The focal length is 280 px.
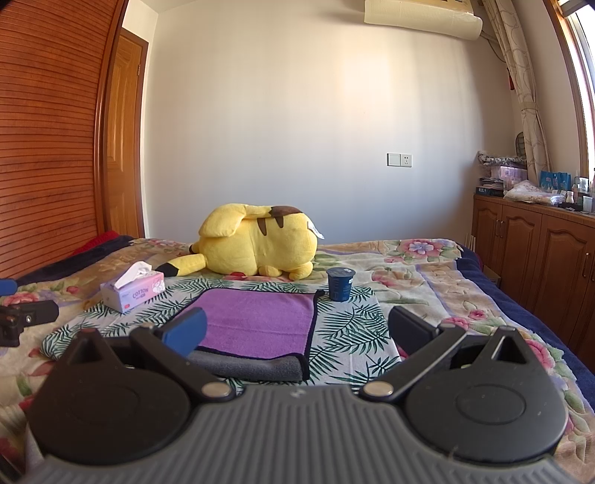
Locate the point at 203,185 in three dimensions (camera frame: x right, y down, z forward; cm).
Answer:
(-67.1, -41.5, 183.6)

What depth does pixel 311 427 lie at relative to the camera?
0.045 m

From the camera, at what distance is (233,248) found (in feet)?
2.629

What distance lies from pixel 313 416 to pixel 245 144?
1866 millimetres

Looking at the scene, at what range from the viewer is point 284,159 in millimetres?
1736

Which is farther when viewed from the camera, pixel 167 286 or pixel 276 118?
pixel 276 118

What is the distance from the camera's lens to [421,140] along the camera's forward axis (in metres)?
1.594

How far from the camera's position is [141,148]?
1.794 meters

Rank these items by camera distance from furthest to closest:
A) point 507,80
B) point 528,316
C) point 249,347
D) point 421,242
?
point 507,80 > point 421,242 > point 528,316 > point 249,347

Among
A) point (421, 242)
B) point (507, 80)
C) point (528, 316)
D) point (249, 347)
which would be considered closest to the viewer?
point (249, 347)

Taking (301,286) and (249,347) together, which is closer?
(249,347)

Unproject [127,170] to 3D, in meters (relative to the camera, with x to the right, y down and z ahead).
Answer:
(-1.248, -0.538, 1.671)

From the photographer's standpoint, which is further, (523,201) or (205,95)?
(205,95)

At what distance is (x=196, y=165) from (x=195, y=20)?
125.3 centimetres

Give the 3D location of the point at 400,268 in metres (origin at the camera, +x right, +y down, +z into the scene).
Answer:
(0.332, 0.078, 0.857)

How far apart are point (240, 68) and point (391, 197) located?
1370 mm

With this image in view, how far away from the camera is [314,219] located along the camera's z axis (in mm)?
1802

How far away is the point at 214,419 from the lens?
46mm

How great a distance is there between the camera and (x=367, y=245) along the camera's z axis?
1.056 meters

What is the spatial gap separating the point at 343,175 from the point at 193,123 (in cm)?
111.9

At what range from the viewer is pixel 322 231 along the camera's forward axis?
1.814 metres

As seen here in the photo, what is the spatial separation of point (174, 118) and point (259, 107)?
2.164 ft

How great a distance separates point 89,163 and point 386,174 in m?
1.643
